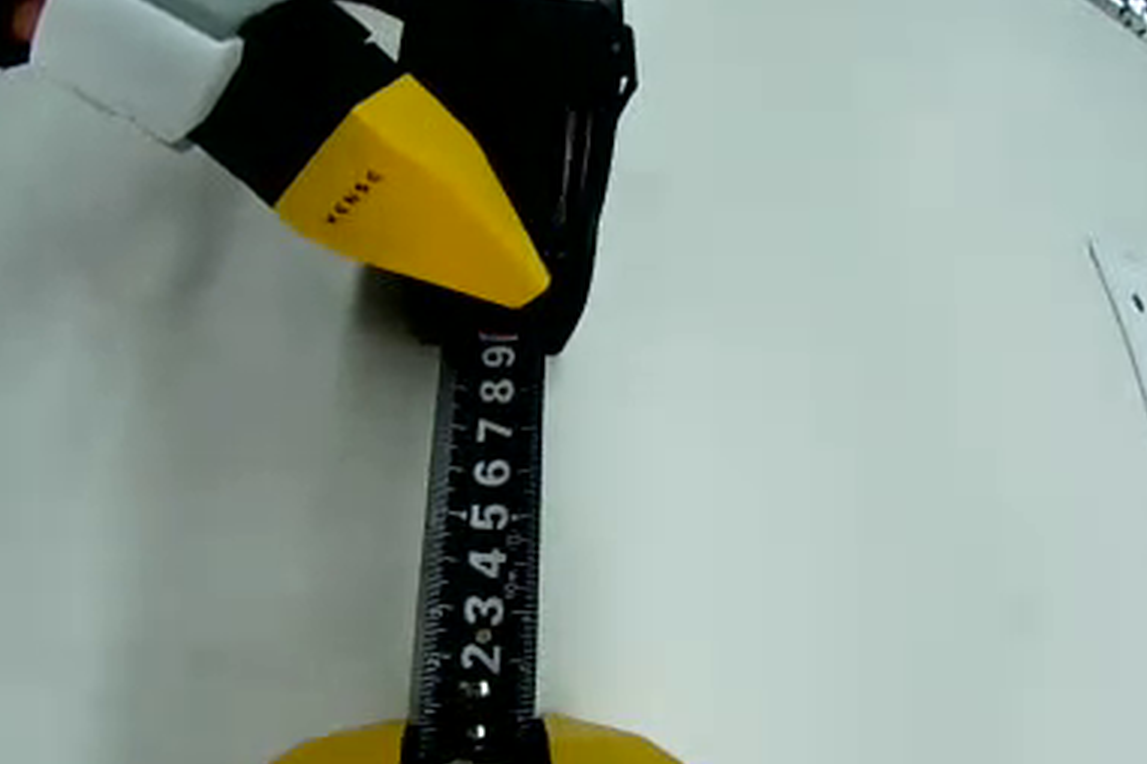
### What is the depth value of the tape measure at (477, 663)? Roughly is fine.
11 cm

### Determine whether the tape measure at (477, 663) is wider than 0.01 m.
yes

